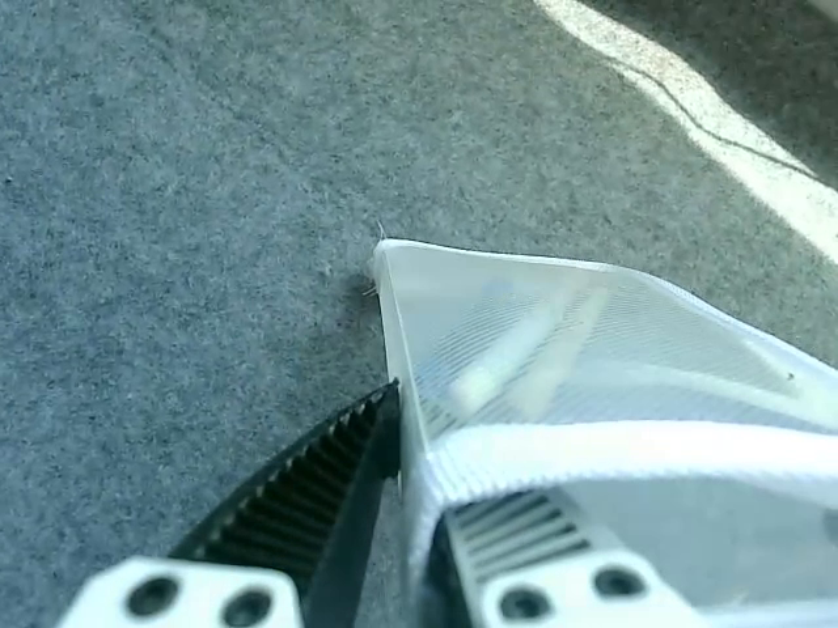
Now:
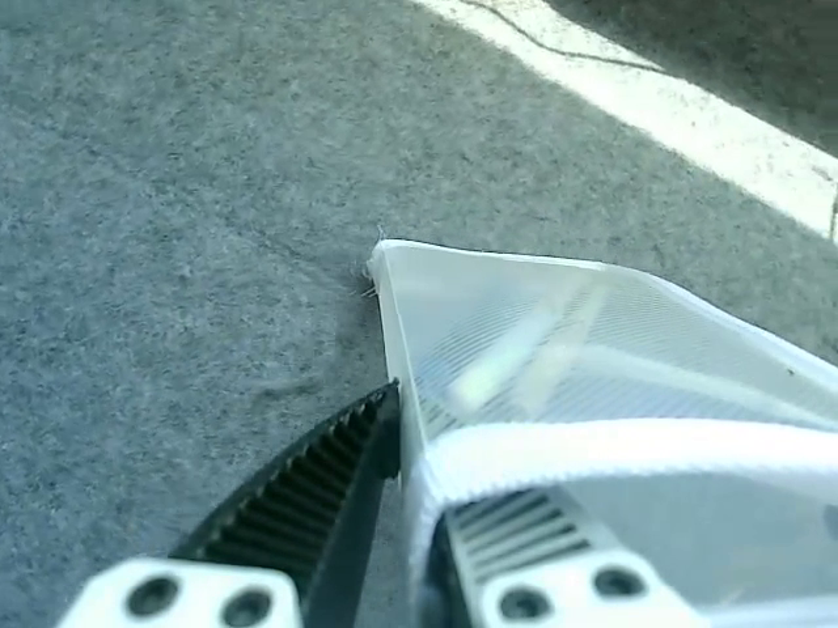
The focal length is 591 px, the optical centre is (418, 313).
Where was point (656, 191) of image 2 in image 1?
[791, 295]
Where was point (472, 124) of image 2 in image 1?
[622, 189]
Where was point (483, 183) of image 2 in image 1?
[623, 249]
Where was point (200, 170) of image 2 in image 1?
[359, 177]
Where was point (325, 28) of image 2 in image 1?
[500, 68]
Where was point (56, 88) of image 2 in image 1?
[243, 71]
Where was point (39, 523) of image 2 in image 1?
[143, 477]
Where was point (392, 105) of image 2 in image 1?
[549, 154]
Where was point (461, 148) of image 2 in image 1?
[607, 210]
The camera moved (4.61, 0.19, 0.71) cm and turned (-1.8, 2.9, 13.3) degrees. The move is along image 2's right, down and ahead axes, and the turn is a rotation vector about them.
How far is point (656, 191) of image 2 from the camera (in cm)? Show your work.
Match in image 1: (791, 295)
Lens distortion: small
Corrected for the turn = (791, 295) rotated by (1.8, -2.9, -13.3) degrees = (736, 198)
Disparity in x = 736 − 656 = 80 px
Pixels from centre = 736 − 418 = 318 px
Depth = (focal length × move right − pixels from centre × move ahead) ÷ disparity = (591 × 4.61 − 318 × 0.71) ÷ 80 = (2724.51 − 225.78) ÷ 80 = 2498.73 ÷ 80 = 31.2 cm
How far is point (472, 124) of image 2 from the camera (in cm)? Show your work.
Match in image 1: (622, 189)
Lens distortion: small
Corrected for the turn = (622, 189) rotated by (1.8, -2.9, -13.3) degrees = (555, 132)
Disparity in x = 555 − 472 = 83 px
Pixels from centre = 555 − 418 = 137 px
Depth = (focal length × move right − pixels from centre × move ahead) ÷ disparity = (591 × 4.61 − 137 × 0.71) ÷ 83 = (2724.51 − 97.27) ÷ 83 = 2627.24 ÷ 83 = 31.7 cm
